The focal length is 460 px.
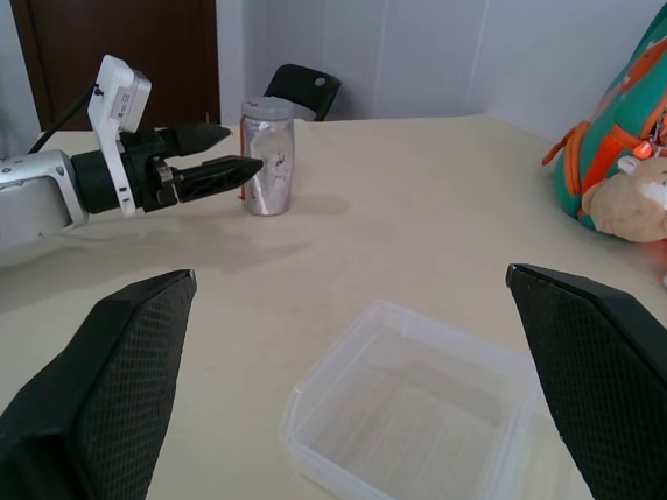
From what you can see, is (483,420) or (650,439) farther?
(483,420)

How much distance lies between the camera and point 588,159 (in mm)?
509

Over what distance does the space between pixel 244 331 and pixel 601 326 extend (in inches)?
10.89

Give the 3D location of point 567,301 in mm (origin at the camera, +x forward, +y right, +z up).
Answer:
(81, 41, -9)

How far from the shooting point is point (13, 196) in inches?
12.09

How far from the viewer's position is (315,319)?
343 millimetres

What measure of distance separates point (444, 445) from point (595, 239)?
13.77 inches

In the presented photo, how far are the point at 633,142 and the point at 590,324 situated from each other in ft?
1.58

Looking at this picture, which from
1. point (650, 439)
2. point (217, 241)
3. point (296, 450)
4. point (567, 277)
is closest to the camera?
point (650, 439)

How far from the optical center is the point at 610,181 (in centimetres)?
44.6

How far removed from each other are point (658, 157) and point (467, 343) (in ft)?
1.02

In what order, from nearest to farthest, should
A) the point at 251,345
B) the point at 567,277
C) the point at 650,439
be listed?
the point at 650,439 → the point at 567,277 → the point at 251,345

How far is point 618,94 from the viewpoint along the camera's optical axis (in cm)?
52.1

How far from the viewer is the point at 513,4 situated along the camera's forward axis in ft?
2.82

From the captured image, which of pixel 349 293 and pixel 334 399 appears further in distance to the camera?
pixel 349 293

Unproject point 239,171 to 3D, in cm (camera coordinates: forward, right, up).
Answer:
(38.1, -7.8, 6.5)

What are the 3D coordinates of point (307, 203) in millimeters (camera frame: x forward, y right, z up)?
(514, -30, 52)

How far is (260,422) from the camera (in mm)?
260

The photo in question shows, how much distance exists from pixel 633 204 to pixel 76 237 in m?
0.50

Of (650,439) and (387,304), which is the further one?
(387,304)

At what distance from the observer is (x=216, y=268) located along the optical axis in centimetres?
38.6

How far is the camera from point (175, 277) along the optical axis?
0.09 metres
